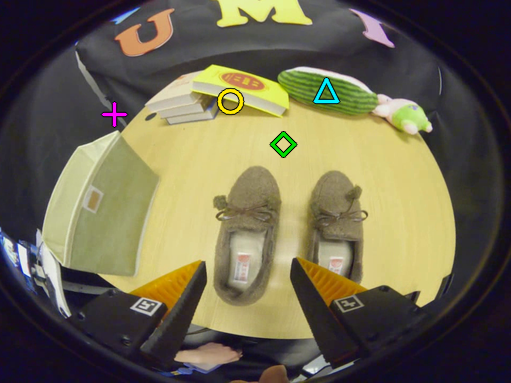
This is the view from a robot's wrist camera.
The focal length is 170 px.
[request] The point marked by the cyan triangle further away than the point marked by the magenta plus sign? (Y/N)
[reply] N
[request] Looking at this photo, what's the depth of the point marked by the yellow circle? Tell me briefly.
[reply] Approximately 55.0 cm.
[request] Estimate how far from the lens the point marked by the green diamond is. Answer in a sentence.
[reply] Its depth is about 39.9 cm.
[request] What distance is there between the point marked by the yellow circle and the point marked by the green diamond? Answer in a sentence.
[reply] The distance is about 33.0 cm.
